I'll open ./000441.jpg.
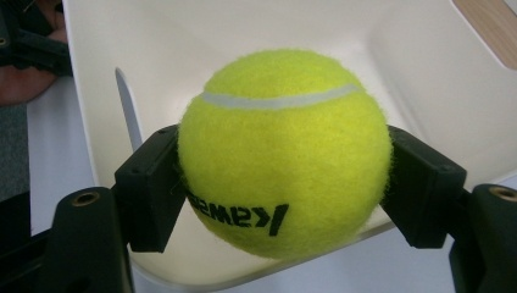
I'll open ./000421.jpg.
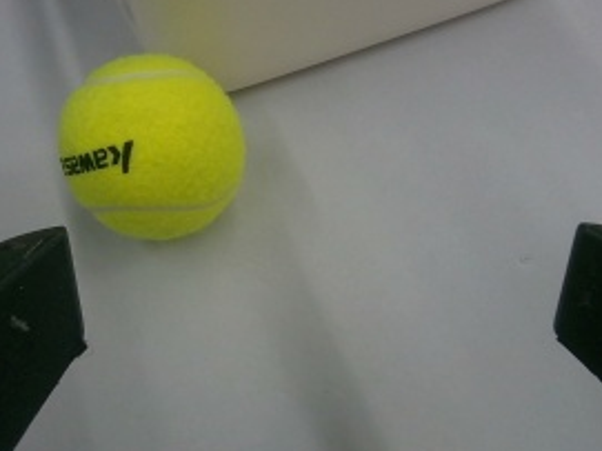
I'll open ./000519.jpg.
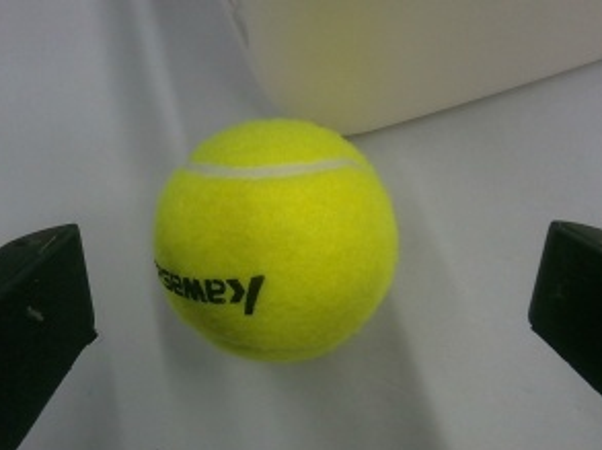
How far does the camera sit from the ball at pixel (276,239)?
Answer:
The ball at pixel (276,239) sits about 98mm away.
